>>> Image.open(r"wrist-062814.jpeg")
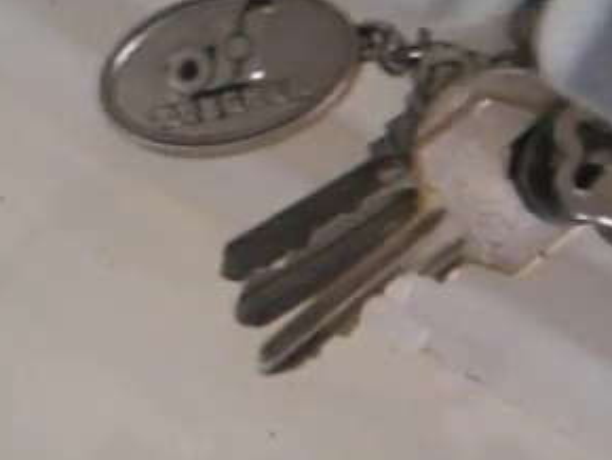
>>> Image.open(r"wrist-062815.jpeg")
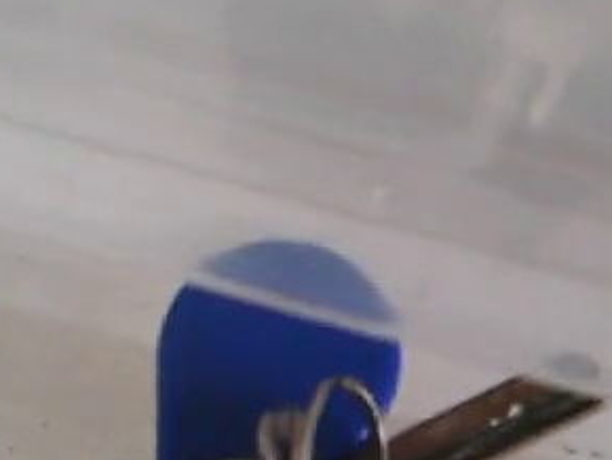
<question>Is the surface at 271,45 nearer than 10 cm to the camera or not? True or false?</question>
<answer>False</answer>
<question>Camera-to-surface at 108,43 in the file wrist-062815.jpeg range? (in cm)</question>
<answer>Around 24.6 cm</answer>
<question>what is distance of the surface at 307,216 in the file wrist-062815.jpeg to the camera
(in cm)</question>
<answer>Around 23.2 cm</answer>
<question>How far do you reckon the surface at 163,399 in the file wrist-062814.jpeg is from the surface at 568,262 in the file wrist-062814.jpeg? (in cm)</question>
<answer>Around 9.7 cm</answer>
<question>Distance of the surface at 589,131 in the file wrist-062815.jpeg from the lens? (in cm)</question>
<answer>Around 23.7 cm</answer>
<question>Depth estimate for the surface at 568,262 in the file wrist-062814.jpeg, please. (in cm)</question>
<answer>Around 23.7 cm</answer>
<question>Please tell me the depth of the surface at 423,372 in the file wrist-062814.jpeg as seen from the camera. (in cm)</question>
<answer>Around 23.4 cm</answer>
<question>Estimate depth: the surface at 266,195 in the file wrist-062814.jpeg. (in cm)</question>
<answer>Around 24.3 cm</answer>
